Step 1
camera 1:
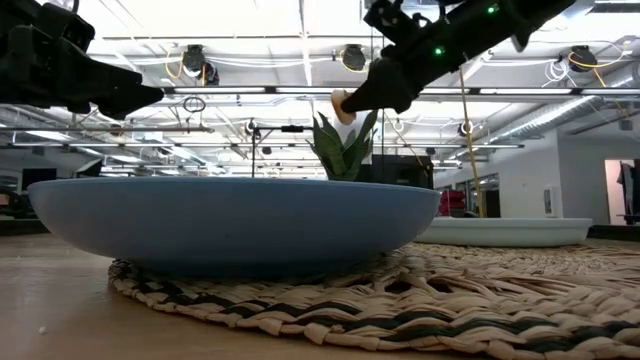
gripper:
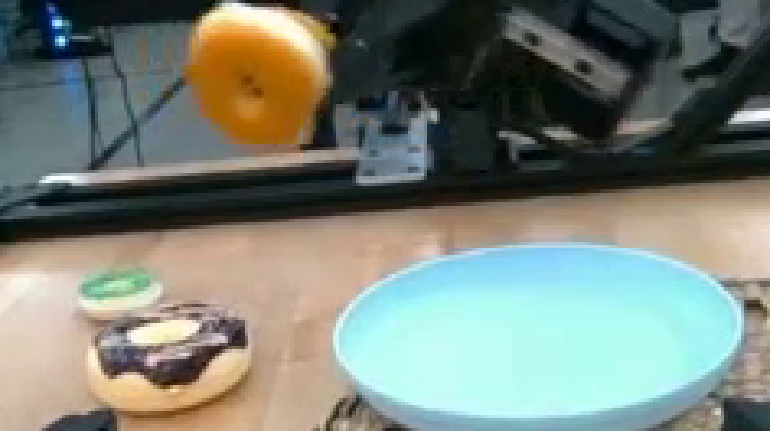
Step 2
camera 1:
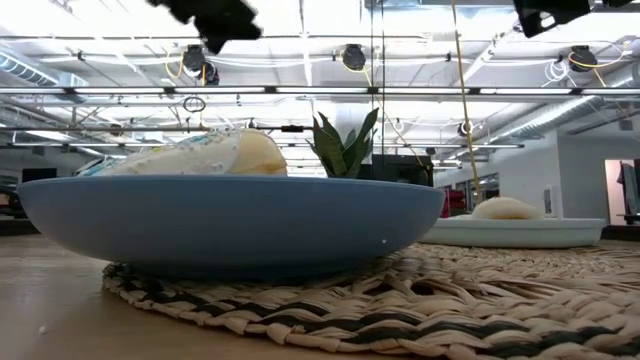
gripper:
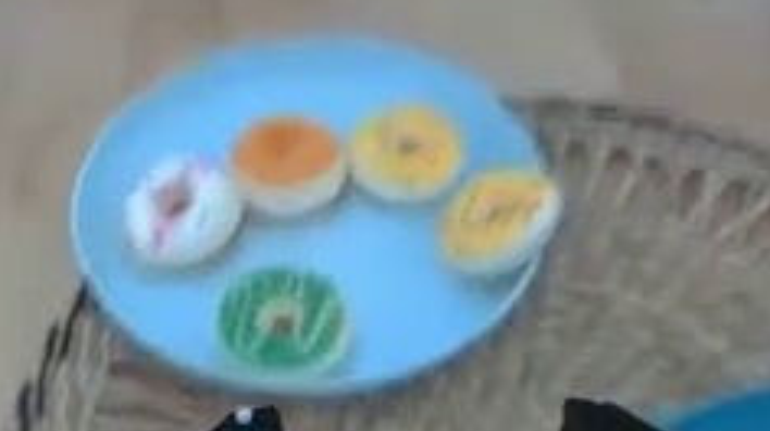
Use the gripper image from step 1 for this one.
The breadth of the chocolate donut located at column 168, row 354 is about 8.1 centimeters.
